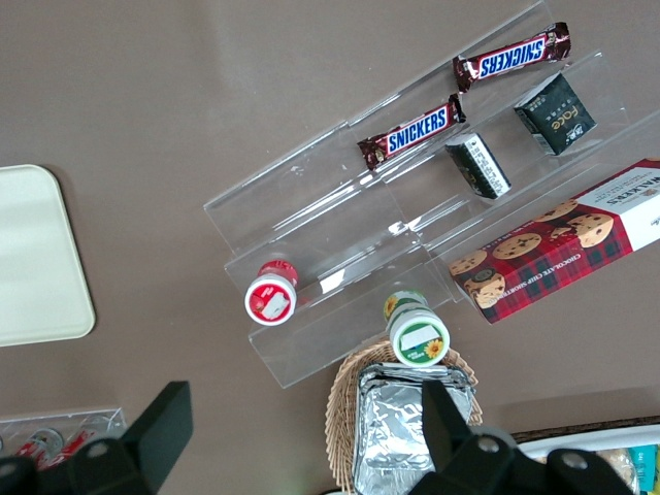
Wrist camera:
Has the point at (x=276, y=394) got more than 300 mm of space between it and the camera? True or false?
true
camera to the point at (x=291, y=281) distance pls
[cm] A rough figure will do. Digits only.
45
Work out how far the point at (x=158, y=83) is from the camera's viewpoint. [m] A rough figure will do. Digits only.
0.53
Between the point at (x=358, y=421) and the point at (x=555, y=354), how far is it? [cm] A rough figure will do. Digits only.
32
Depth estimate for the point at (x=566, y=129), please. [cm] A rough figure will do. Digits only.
42
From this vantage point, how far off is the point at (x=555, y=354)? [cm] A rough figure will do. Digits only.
62
